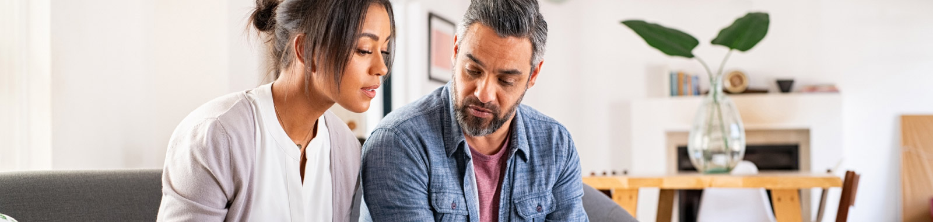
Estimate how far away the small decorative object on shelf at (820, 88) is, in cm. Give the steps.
Edges: (801, 88), (837, 87)
Real size ≈ 27.8 cm
Size in pixels = √((837 − 801)² + (88 − 87)²) = 36 px
Focal length ≈ 710 px
Distance from the camera = focal length × real size / size in pixels = 710 × 27.8 / 36 = 548.3 cm
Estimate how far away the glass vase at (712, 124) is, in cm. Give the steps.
Edges: (716, 76), (716, 173)
Real size ≈ 37.7 cm
Size in pixels = 173 − 76 = 97 px
Distance from the camera = focal length × real size / size in pixels = 710 × 37.7 / 97 = 275.9 cm
